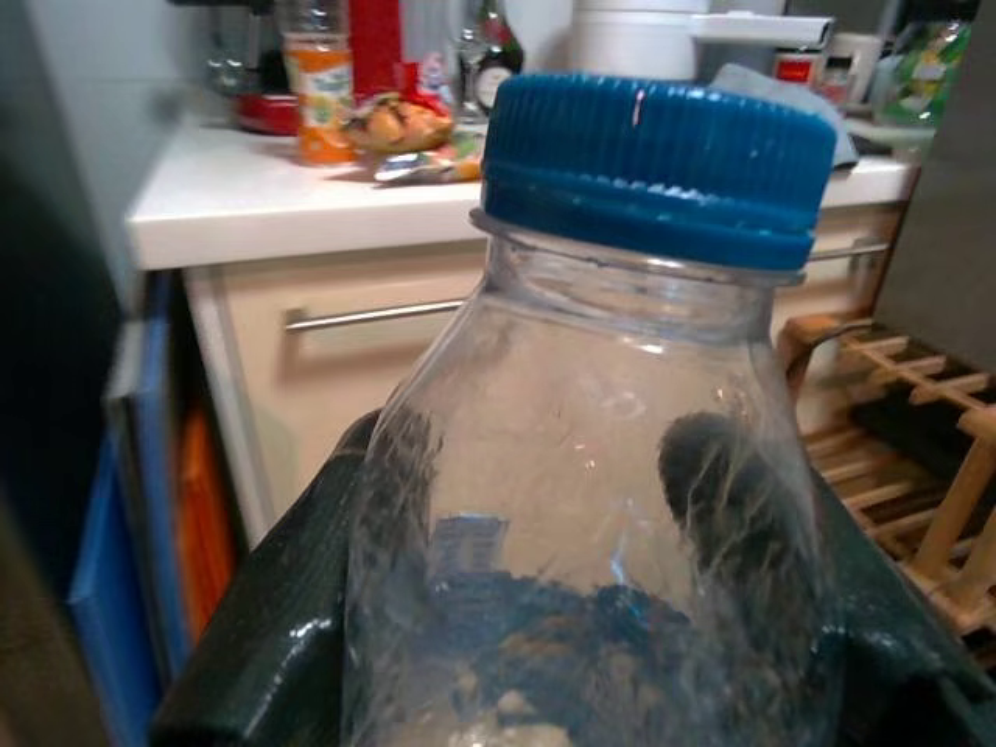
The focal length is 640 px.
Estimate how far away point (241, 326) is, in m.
0.462
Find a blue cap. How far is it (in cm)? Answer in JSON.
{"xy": [654, 156], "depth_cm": 5.9}
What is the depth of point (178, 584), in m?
0.444
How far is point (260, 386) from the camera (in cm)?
49.2
